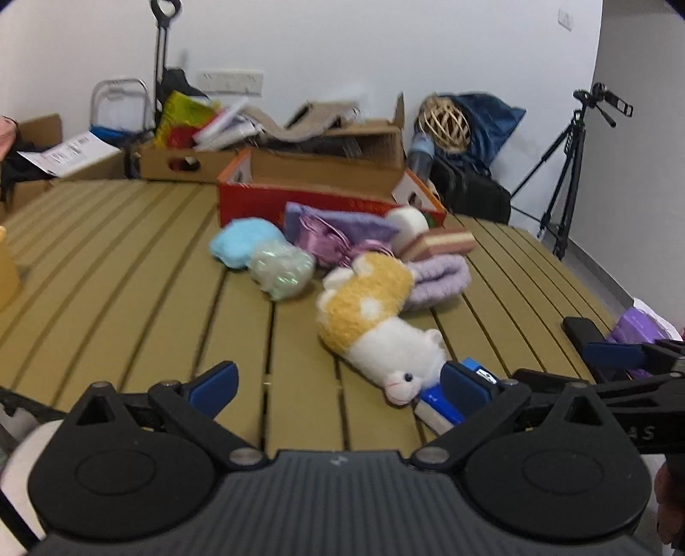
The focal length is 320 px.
Tell me the distance from the viewpoint to the striped sponge located at (441,244). Report lengths in inches. Answer in JSON. Answer: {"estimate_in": 13.6}
The white foam roll located at (408,219) from the slatted table located at (128,264), distance? Report lengths in inches. Answer in JSON. Answer: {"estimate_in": 13.5}
what is distance between the pale green scrunchy ball located at (280,267) and the blue fluffy cloth located at (243,242)
Report lengths in inches. Answer in JSON. Answer: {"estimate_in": 2.9}
How far is the blue fluffy cloth located at (243,242) from me, looking through this camera? Report lengths in inches. Answer in JSON. Answer: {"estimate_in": 13.3}
check: width of the pale green scrunchy ball located at (280,267) < 1.1 inches? Answer in JSON. Answer: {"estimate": false}
Checking: how far is the rolled lilac towel located at (439,279) from my camera right now? Report lengths in inches. Answer in JSON. Answer: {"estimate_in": 12.7}
